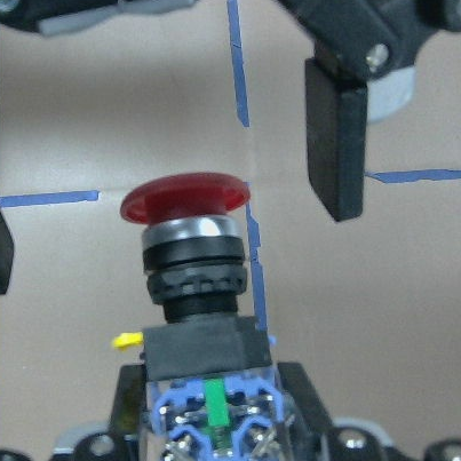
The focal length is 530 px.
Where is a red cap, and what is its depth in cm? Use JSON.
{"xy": [196, 193], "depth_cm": 15.9}
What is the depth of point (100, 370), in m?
0.46
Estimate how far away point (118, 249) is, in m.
0.47
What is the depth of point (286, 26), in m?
0.51
